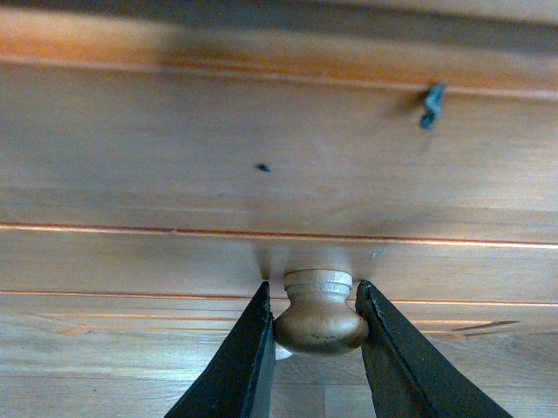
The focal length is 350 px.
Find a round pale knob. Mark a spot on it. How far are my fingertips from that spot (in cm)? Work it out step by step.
Where the fingertips would meet: pixel (306, 291), depth ~ 10.0 cm
Round pale knob: pixel (318, 324), depth ~ 8.2 cm
Ahead = object depth - fingertip depth = 8.2 - 10.0 = -1.8 cm
Right of the fingertips ~ 0.1 cm
Down from the fingertips ~ 0.4 cm
Total distance = sqrt(ahead**2 + right**2 + down**2) = sqrt((-1.8)**2 + 0.1**2 + 0.4**2) = 1.8 cm
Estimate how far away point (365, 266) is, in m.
0.088
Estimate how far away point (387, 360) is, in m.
0.074
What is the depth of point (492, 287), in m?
0.101
